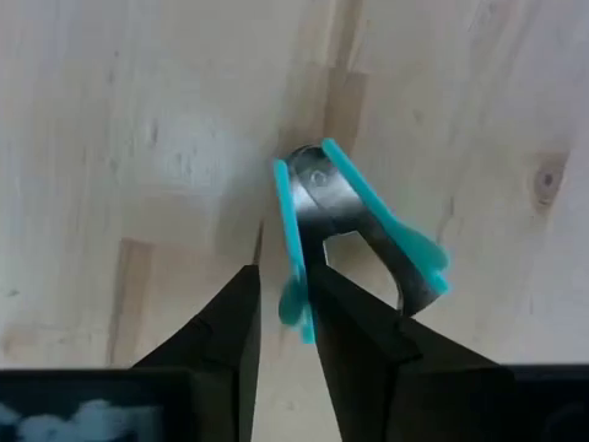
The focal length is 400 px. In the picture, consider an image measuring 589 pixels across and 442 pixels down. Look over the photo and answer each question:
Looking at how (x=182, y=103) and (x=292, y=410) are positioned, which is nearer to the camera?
(x=182, y=103)

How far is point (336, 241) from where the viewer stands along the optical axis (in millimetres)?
128

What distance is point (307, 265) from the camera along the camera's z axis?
0.383ft

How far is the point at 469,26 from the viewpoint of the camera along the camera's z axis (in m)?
0.121

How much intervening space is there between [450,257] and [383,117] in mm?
50

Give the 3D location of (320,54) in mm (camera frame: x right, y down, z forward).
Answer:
(8, -50, 120)

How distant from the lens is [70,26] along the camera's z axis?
114 mm

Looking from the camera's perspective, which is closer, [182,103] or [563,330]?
[182,103]

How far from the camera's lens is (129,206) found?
124 mm

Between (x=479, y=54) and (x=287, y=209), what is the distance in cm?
7.3

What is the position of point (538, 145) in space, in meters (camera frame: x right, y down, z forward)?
(0.074, -0.023, 0.129)

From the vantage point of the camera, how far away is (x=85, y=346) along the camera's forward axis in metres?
0.131

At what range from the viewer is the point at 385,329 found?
7.1 centimetres

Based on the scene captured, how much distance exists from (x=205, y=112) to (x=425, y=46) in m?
0.069

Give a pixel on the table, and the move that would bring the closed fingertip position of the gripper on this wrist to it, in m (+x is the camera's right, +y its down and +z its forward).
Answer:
(27,160), offset (-0.086, -0.037, 0.010)

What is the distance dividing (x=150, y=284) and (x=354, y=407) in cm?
8.0

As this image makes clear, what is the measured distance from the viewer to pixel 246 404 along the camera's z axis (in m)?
0.071
